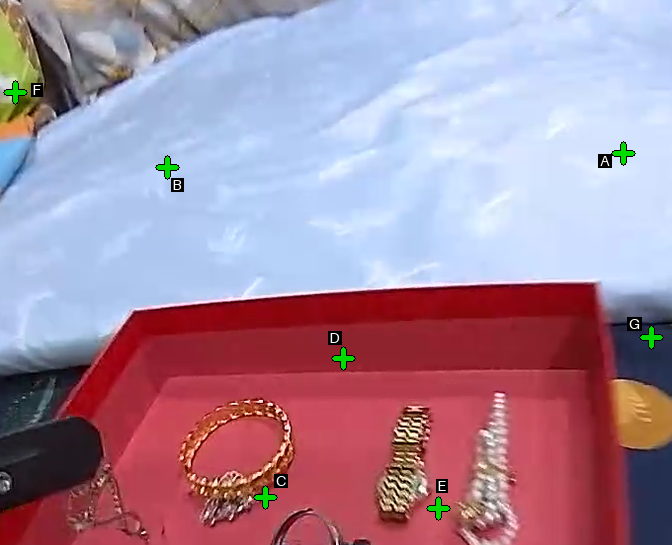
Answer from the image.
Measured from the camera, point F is 0.854 m away.
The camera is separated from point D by 0.303 m.
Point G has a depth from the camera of 0.269 m.
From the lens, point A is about 0.389 m away.
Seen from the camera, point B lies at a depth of 0.551 m.
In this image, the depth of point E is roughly 0.228 m.
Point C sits 0.255 m from the camera.
